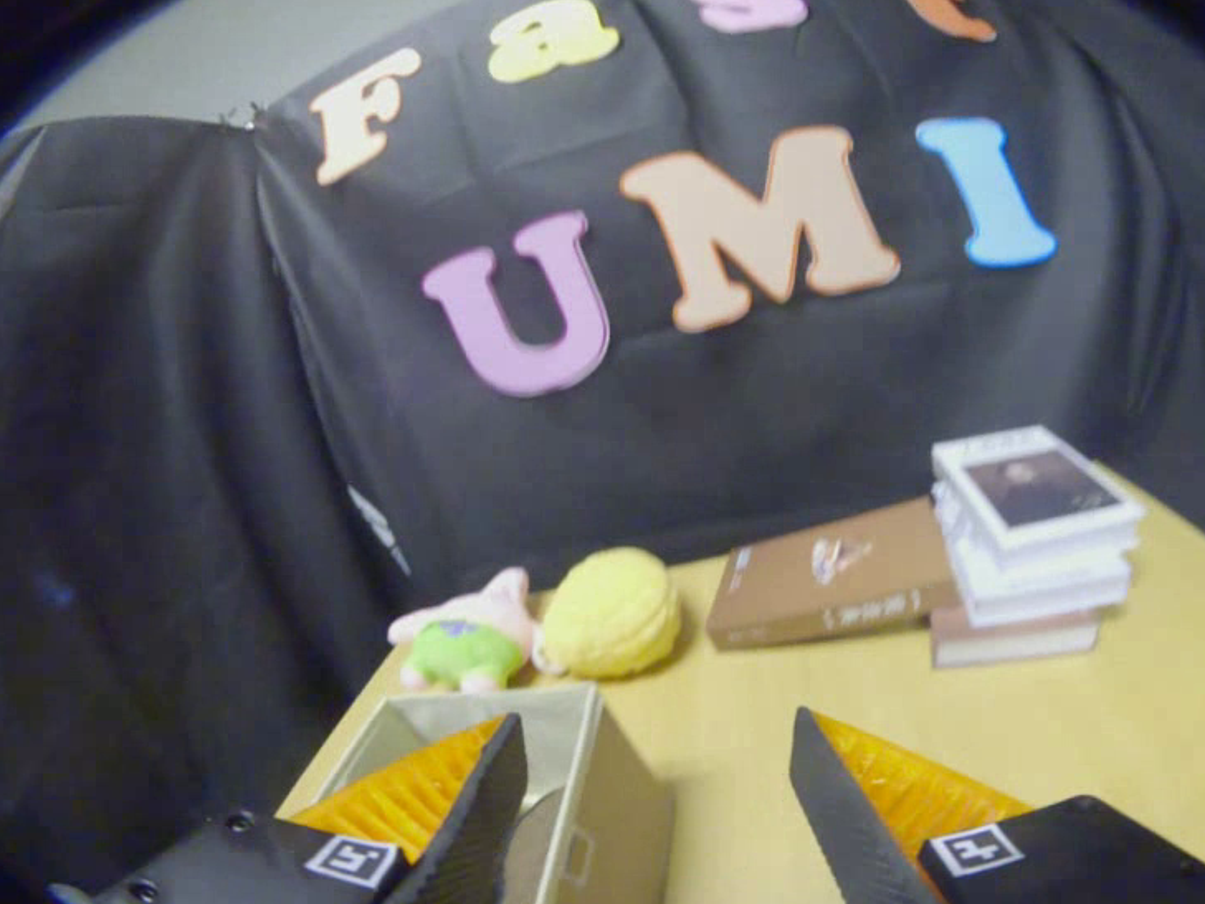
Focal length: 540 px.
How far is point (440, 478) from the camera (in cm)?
99.5
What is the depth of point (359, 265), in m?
0.837
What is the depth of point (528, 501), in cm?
99.9
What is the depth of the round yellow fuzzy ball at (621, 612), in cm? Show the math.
Actual size ~ 14.7 cm
Endpoints: (546, 612), (680, 612)
Size in the image = 680 - 546 = 134 px
Depth = focal length * actual size / size in the image = 540 * 14.7 / 134 = 59.2 cm
